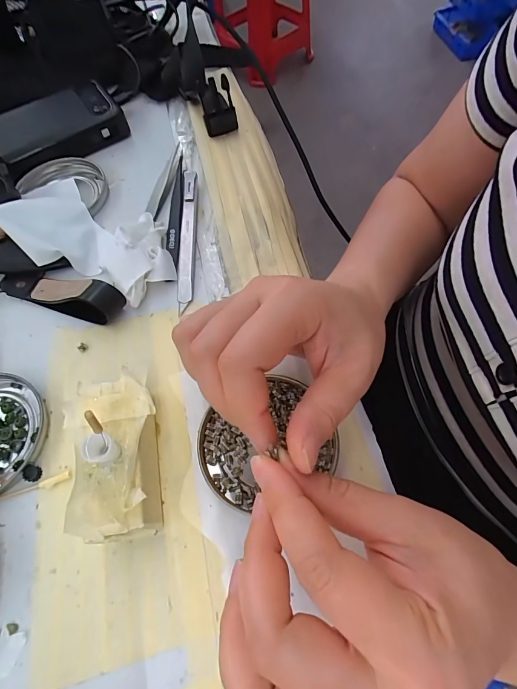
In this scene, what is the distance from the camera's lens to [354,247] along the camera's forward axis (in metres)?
0.280

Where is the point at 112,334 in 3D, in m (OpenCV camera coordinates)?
(-0.105, -0.007, 0.252)

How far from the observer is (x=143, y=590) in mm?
183

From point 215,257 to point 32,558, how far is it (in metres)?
0.223

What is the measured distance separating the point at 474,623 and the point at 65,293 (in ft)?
0.898

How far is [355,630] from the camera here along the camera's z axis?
0.105 meters

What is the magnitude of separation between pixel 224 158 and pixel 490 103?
0.201 metres

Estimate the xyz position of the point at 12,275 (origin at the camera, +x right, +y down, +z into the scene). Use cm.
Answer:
(-18.6, -5.2, 26.5)

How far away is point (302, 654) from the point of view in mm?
106

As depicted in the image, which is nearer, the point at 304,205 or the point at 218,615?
the point at 218,615

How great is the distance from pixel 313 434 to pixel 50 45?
48.5 centimetres

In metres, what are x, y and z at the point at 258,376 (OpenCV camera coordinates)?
(0.000, 0.013, 0.138)

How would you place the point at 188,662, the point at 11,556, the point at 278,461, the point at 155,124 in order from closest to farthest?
the point at 278,461, the point at 188,662, the point at 11,556, the point at 155,124

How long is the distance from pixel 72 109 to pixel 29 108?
50mm

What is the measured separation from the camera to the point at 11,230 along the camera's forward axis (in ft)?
0.858

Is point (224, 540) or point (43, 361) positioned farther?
point (43, 361)

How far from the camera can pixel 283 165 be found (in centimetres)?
111.3

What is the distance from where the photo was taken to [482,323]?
206mm

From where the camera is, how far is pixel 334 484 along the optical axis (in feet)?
0.459

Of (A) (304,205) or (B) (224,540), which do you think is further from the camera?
(A) (304,205)

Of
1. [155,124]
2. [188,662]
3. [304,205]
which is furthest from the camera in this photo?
[304,205]

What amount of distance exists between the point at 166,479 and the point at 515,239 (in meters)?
0.234

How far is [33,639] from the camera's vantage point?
17.7 cm
